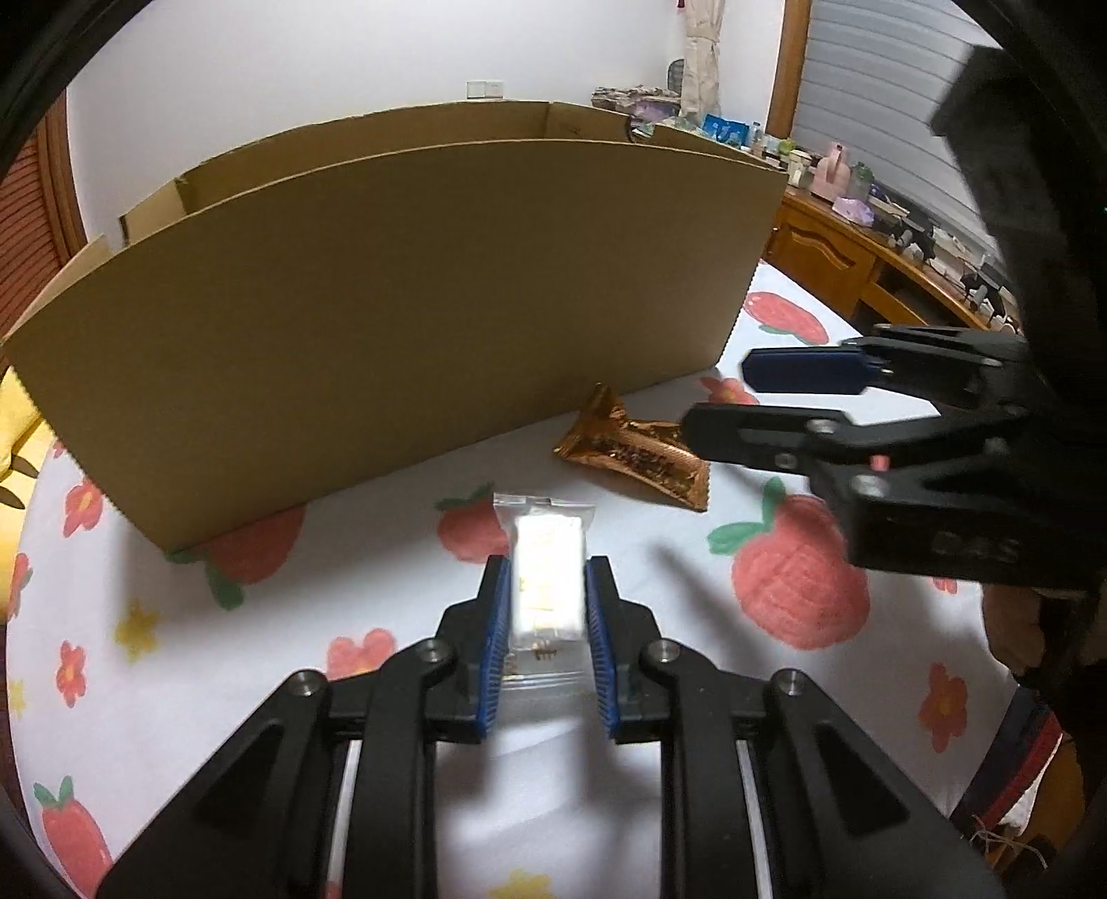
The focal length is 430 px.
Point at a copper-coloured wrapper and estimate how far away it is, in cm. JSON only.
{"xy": [647, 451], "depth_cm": 18.0}
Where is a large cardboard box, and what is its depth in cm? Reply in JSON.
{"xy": [340, 304], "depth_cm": 10.2}
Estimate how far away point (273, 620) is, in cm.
12.3
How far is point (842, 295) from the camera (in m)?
0.938
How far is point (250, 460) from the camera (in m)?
0.123
